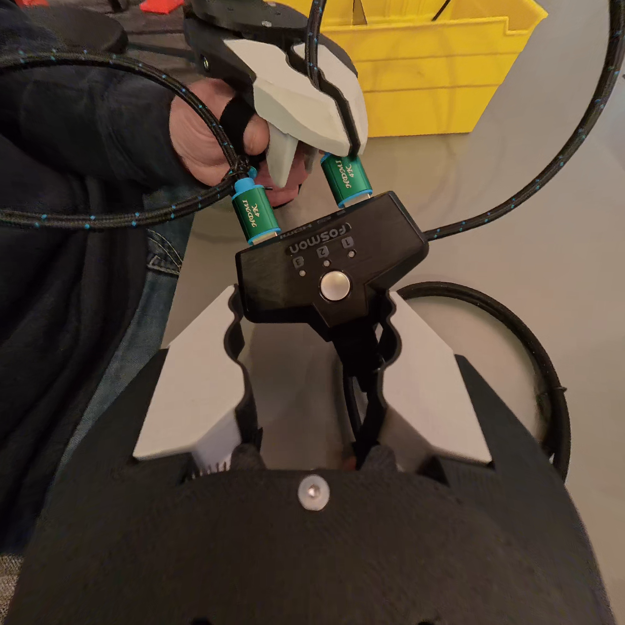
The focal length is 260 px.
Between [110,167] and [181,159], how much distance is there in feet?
0.234

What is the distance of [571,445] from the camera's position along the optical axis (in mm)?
172

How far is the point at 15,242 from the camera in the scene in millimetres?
178

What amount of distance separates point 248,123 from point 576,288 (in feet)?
0.942

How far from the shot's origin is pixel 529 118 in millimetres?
340

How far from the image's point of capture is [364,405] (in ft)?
0.616

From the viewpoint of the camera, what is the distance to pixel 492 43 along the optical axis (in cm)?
24.4

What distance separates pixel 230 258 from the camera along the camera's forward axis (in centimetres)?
25.0

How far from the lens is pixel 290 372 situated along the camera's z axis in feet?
0.654

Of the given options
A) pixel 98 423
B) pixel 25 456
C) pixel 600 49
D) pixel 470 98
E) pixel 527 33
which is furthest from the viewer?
pixel 600 49

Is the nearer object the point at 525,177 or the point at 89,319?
the point at 89,319

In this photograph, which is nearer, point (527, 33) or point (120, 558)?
point (120, 558)

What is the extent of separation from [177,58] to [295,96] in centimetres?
275.3

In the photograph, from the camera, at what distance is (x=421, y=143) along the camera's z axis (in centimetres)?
32.2

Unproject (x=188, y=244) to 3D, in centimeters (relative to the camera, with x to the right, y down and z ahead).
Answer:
(-12.2, -6.6, 25.7)

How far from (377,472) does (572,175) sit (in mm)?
405

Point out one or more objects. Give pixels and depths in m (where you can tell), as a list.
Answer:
- yellow bin (423, 67): 0.260 m
- braided cable (312, 44)
- black switch (325, 250): 0.132 m

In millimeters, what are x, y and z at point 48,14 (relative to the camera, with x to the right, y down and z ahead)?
(-307, -346, 305)
